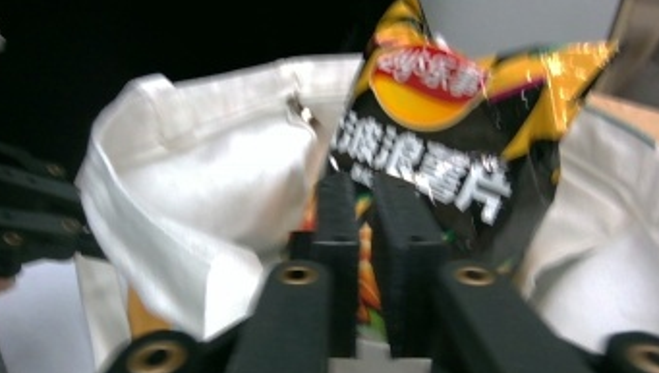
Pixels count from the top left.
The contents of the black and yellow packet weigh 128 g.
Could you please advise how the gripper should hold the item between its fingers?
Gently, to avoid crushing the contents.
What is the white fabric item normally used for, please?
Carrying or holding things.
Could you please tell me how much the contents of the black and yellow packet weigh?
The contents of the packet weigh 128 g.
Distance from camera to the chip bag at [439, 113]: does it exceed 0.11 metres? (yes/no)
Yes
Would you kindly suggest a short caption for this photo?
Gripper holding a snack packet by white fabric
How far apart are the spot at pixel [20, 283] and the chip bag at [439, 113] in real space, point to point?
About 0.350 metres
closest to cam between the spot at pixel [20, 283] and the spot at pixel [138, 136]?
The spot at pixel [138, 136]
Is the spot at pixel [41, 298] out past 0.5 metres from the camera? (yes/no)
No
